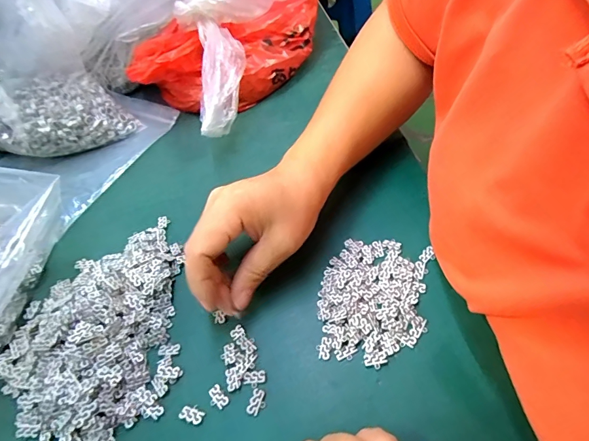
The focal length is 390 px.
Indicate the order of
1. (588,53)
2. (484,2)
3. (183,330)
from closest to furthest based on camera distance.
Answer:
1. (588,53)
2. (484,2)
3. (183,330)

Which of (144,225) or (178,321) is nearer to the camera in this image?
(178,321)

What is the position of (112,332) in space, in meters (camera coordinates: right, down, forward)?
(-0.126, 0.077, 0.292)

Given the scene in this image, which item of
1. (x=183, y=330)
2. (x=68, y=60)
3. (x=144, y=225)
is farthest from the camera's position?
(x=68, y=60)

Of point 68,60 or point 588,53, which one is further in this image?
point 68,60

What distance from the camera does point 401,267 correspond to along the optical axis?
302 mm

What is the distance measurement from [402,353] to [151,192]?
10.81 inches

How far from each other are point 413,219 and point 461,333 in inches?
3.84

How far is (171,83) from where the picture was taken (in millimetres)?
452

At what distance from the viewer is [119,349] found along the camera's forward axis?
0.288 metres

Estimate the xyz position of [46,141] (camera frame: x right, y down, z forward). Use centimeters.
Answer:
(-24.4, -8.0, 40.4)

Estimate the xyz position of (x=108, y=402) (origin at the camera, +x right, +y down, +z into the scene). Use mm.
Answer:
(-119, 117, 273)

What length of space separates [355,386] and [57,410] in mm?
189

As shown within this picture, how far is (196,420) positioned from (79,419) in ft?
0.231

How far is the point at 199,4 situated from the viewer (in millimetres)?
384

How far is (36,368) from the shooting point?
0.945 ft

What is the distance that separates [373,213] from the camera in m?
0.336

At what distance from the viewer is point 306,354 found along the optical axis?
0.917ft

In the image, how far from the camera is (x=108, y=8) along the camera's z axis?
413 millimetres

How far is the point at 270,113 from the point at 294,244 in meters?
0.208

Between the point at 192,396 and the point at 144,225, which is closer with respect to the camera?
the point at 192,396

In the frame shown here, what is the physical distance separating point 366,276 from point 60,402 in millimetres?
217

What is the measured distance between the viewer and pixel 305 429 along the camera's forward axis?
0.839 feet
